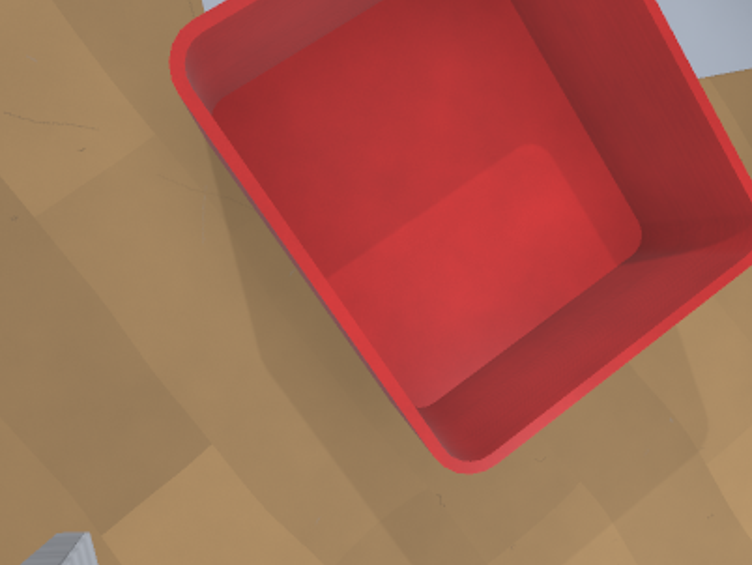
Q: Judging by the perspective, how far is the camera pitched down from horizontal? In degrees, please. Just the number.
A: 81
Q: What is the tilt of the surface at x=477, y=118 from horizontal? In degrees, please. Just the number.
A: 0
